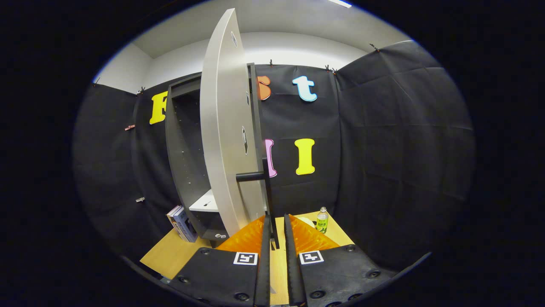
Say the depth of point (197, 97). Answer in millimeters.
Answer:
615 mm
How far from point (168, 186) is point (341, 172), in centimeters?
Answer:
144.7 cm
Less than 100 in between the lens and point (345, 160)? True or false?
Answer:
true
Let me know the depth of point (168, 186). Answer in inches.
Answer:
32.3 in
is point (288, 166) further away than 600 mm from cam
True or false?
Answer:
true
